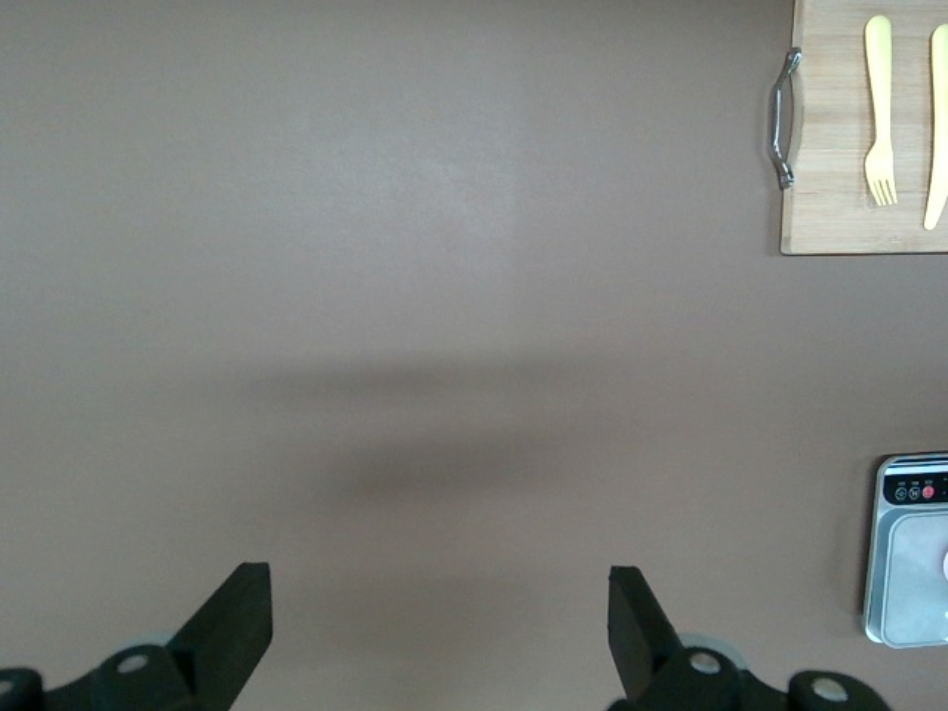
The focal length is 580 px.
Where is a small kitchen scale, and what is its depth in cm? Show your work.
Pixel: (907, 581)
Edge pixels: (905, 455), (905, 646)
Size in pixels = 646 - 455 = 191 px
True size ≈ 19.8 cm
Depth = focal length × true size / size in pixels = 580 × 19.8 / 191 = 60.1 cm
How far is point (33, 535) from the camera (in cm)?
50.4
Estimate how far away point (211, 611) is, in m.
0.124
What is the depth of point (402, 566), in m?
0.543
